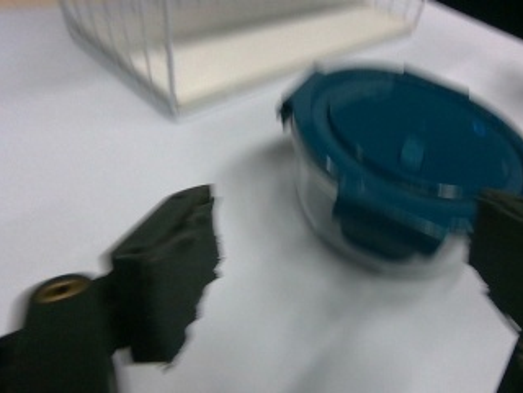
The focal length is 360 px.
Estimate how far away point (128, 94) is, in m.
0.275
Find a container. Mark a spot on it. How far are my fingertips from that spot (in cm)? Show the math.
Where the fingertips would meet: at (340, 220), depth ≈ 11.4 cm
Container: at (402, 148), depth ≈ 18.7 cm
Ahead = object depth − fingertip depth = 18.7 − 11.4 = 7.3 cm
Right of the fingertips ≈ 3.9 cm
Down from the fingertips ≈ -3.3 cm
Distance = √(ahead² + right² + down²) = √(7.3² + 3.9² + (-3.3)²) = 8.9 cm
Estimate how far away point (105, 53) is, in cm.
29.7
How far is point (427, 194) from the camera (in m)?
0.171
